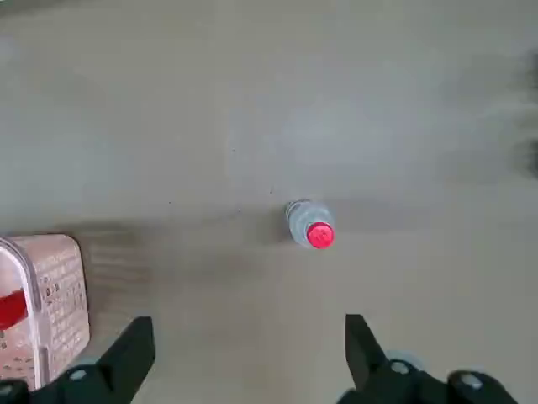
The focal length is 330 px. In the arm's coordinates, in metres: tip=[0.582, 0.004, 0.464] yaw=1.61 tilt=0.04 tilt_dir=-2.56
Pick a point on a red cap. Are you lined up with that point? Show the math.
Red cap: pixel (320, 233)
Spot straight below the gripper: (271, 213)
Error right in the image ≈ 0.063 m
Error up in the image ≈ 0.001 m
Image right, in the arm's axes = (cos(yaw), sin(yaw)) = (cos(1.61), sin(1.61)) = (-0.039, 0.999)
Image up, in the arm's axes = (-sin(yaw), cos(yaw)) = (-0.999, -0.039)
Move = error right × image right + error up × image up = 0.063 × (-0.039, 0.999) + 0.001 × (-0.999, -0.039) = (-0.003, 0.063) m
New position = tip + move = (0.582, 0.004) + (-0.003, 0.063) = (0.579, 0.067) m
Distance to move = √((-0.003)² + 0.063²) = 0.063 m
Lined up (within 0.02 m)? 0.063 ≥ 0.02, so no
